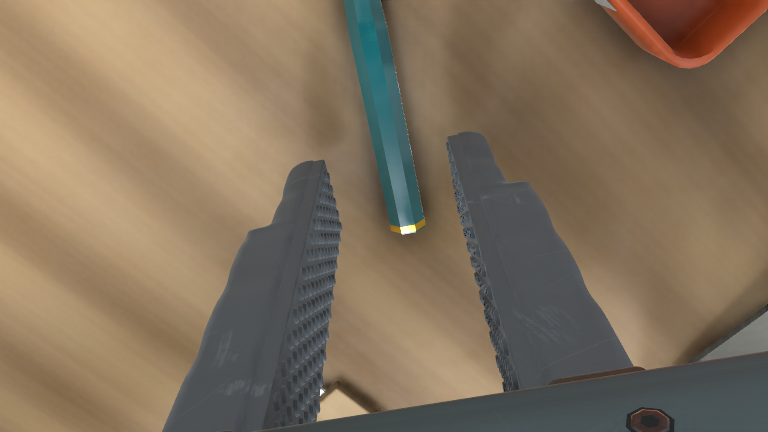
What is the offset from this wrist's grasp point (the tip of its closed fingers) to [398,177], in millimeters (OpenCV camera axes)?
(2, -3, 21)

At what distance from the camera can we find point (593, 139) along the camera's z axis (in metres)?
0.236

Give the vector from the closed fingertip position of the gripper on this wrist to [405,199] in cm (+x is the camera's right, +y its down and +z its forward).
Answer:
(0.5, 0.5, 2.4)

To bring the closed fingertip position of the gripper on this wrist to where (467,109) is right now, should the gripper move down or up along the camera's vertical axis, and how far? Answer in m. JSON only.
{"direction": "up", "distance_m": 0.027}

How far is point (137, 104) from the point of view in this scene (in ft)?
0.756

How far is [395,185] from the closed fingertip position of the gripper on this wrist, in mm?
22

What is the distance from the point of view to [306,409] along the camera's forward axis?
12.6 centimetres

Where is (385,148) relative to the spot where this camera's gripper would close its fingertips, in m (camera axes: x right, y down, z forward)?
(-0.002, -0.012, 0.016)

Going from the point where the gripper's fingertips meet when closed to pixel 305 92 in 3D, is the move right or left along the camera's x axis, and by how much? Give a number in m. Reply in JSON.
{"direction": "left", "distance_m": 0.029}

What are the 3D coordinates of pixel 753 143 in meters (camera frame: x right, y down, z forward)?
(0.130, -0.026, 0.237)

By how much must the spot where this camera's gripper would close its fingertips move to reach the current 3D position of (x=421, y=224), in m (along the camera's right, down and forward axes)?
(0.011, 0.013, 0.030)

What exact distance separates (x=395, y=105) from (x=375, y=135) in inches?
0.48

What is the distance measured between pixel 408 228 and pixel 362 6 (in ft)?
0.252

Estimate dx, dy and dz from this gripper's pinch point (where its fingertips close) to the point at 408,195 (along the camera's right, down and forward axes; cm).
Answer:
(0.6, 0.3, 2.3)

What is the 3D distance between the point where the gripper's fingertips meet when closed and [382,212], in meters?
0.040

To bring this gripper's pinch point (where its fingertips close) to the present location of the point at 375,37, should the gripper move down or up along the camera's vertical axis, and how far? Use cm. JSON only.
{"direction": "up", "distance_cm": 4.5}

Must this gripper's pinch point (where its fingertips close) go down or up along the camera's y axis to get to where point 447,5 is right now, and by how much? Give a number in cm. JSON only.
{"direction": "up", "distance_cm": 5.8}

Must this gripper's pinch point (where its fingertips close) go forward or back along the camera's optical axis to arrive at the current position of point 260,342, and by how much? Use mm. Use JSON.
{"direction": "back", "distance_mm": 91}

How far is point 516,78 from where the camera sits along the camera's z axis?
22.7cm
